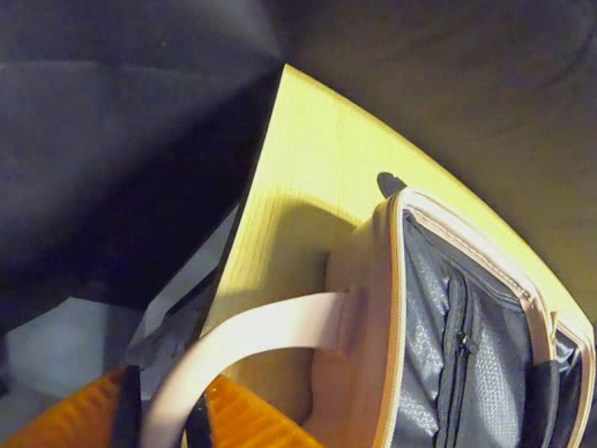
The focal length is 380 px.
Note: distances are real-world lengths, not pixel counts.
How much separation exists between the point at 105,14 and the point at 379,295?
0.292 meters

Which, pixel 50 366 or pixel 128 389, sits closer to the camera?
pixel 128 389

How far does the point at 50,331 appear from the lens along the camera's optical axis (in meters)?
0.586

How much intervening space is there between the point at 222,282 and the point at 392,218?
94 mm

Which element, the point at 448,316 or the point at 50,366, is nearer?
the point at 448,316

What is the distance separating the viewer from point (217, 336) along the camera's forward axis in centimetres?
12.3

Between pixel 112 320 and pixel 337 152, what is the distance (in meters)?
0.626

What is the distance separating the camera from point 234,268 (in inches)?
7.96

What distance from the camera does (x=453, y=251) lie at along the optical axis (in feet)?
0.764

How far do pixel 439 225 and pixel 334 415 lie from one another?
143 mm

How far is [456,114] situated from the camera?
0.376 meters

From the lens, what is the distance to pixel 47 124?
11.04 inches

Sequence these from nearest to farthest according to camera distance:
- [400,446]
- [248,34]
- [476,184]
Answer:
1. [400,446]
2. [248,34]
3. [476,184]

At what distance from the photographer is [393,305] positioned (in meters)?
0.138

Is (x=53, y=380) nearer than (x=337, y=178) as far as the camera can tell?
No

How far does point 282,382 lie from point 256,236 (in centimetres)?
10.3

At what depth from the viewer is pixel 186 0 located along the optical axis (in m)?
0.243

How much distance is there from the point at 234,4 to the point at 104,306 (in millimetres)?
695

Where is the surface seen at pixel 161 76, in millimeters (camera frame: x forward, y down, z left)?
(311, -163, 123)

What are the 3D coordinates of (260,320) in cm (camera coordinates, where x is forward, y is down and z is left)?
(13.7, 4.2, 1.3)

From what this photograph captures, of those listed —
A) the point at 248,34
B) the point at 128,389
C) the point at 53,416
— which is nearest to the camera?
the point at 53,416

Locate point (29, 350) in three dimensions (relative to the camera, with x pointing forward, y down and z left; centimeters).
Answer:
(54.0, 29.7, 49.7)

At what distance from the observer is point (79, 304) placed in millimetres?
653
